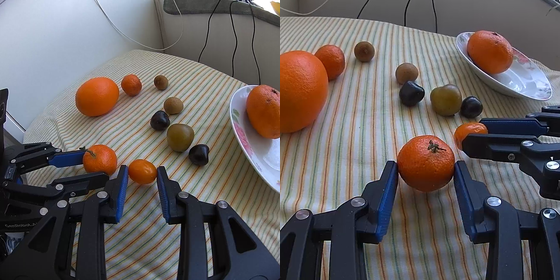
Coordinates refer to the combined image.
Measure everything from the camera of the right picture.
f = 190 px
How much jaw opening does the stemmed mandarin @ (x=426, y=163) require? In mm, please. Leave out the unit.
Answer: 36
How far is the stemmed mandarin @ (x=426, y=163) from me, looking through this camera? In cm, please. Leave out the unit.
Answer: 10.5
